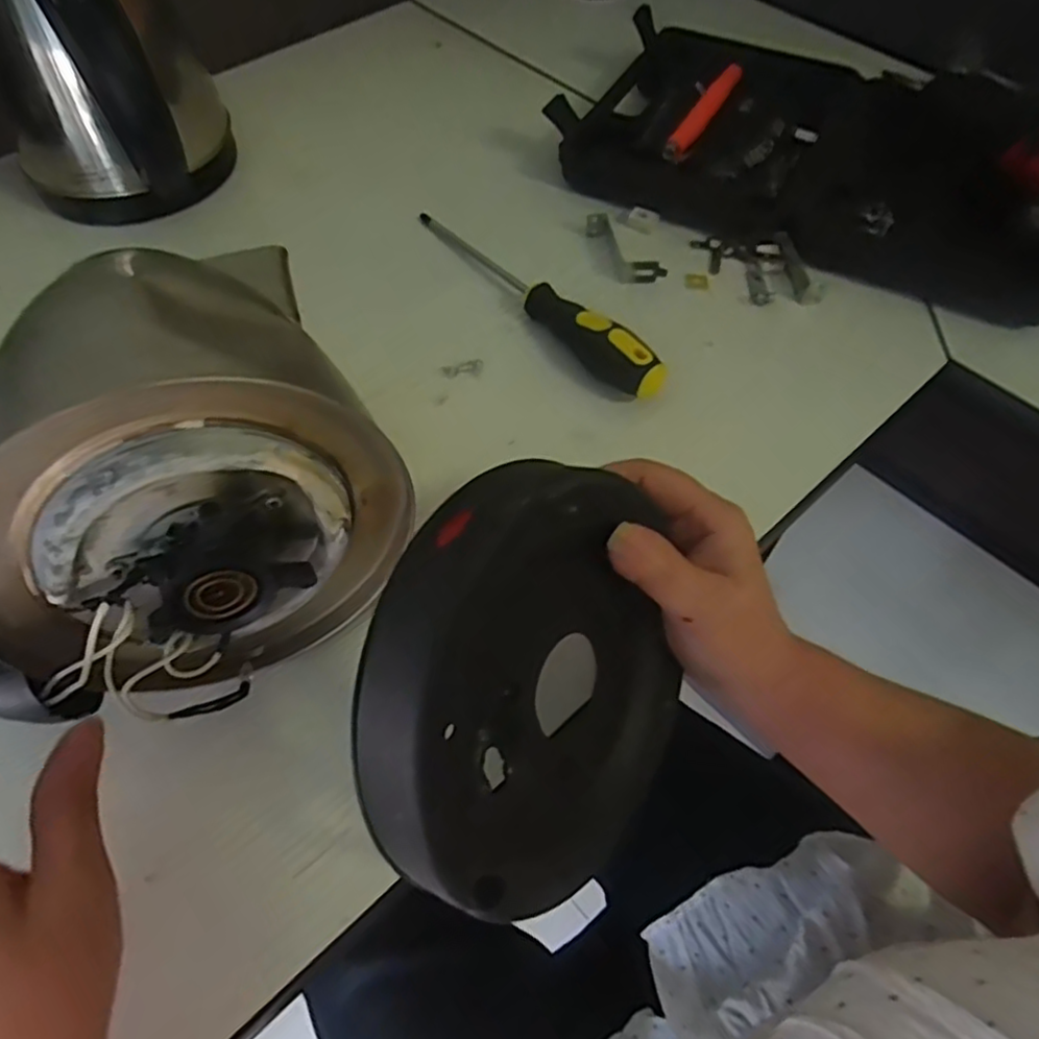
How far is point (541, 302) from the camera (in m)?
0.422
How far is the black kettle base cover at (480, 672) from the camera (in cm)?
23.9
